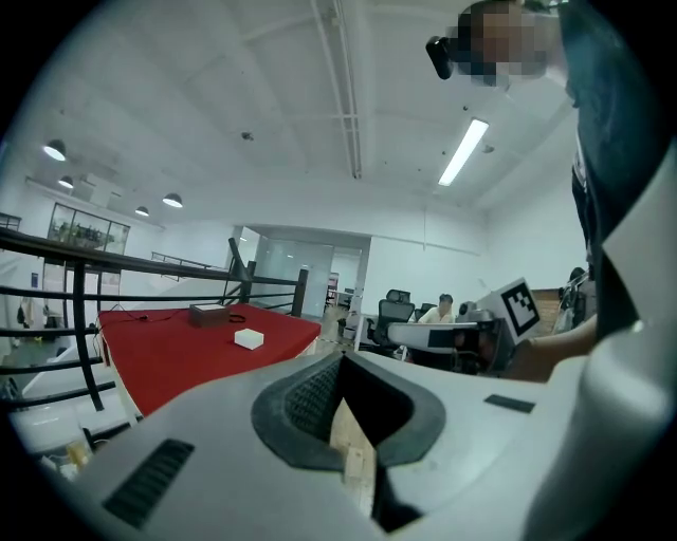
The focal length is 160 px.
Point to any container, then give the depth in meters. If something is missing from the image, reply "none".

(208,314), 0.7 m

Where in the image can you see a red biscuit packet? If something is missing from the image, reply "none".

none

